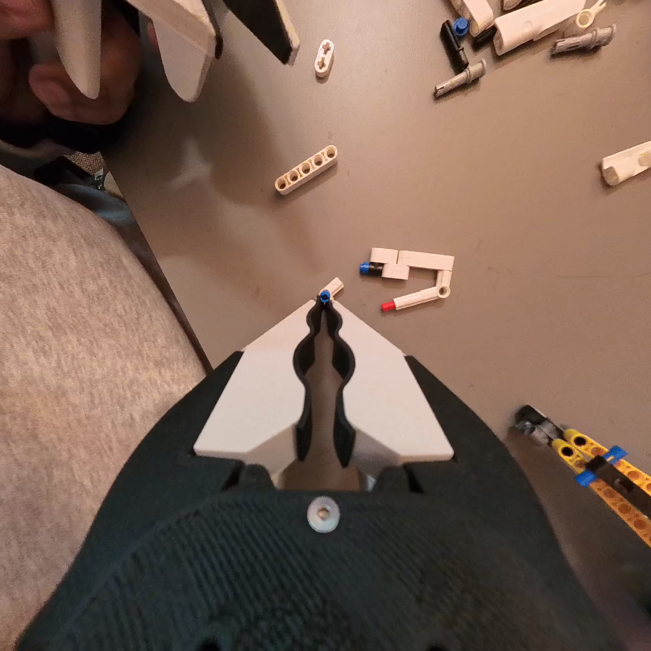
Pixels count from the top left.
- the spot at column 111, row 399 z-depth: 15.3 cm.
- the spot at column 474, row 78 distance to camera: 14.2 cm.
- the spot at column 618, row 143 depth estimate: 14.4 cm.
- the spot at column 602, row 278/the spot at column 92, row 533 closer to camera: The spot at column 92, row 533.
